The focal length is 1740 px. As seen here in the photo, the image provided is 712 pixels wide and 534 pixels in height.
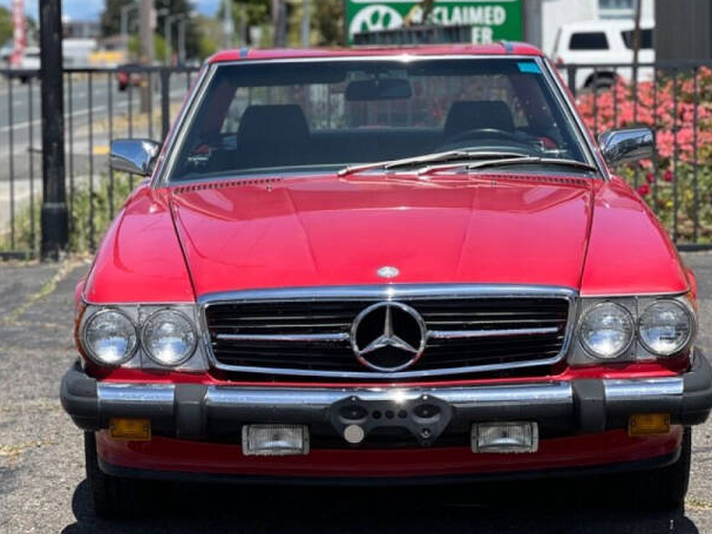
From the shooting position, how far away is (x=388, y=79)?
6663 millimetres

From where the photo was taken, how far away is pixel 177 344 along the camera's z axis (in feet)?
16.0

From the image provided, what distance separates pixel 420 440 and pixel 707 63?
24.3ft

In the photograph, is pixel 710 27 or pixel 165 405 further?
pixel 710 27

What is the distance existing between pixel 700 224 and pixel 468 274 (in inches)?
316

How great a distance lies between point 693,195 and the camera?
12344 mm

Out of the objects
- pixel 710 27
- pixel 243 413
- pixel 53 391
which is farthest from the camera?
pixel 710 27

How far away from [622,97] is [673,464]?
8766mm

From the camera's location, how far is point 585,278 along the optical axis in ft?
16.0

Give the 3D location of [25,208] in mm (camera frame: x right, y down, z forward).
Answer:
(-3095, -549, 16220)

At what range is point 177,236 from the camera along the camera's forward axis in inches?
206

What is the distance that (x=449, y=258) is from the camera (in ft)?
16.1

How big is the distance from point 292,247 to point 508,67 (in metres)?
1.89

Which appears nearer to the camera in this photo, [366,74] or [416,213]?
[416,213]

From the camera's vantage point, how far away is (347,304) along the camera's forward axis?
4.77m

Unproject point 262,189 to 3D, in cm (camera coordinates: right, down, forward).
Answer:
(-31, -26, 579)

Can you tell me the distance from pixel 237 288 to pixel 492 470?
34.6 inches

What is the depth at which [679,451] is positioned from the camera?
5184 mm

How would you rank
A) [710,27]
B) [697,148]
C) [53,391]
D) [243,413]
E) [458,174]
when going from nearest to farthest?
[243,413] → [458,174] → [53,391] → [697,148] → [710,27]

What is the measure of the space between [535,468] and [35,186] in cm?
1703

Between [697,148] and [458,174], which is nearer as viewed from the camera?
[458,174]

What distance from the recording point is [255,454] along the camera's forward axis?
481 centimetres

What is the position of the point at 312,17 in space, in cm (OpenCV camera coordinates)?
(-126, -723, 5028)
